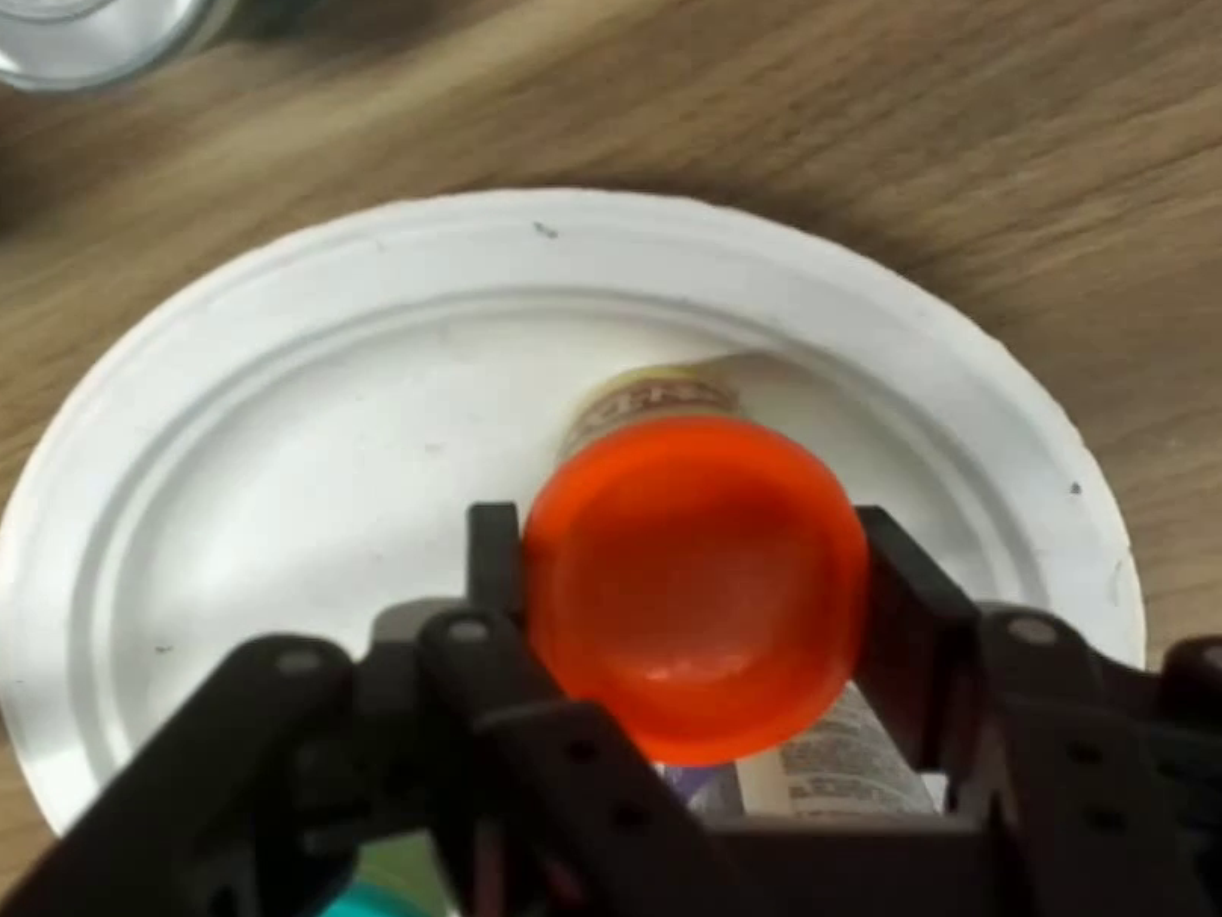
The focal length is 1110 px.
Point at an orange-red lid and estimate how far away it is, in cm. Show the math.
Position in the image: (700, 609)
Endpoints: (560, 460), (837, 699)
Size in pixels = sqrt((837 - 560)^2 + (699 - 460)^2) = 366 px
Actual size ≈ 5.2 cm
Distance from the camera = focal length * actual size / size in pixels = 1110 * 5.2 / 366 = 15.8 cm
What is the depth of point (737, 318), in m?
0.181
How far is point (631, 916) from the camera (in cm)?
7.5
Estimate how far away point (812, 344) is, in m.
0.181
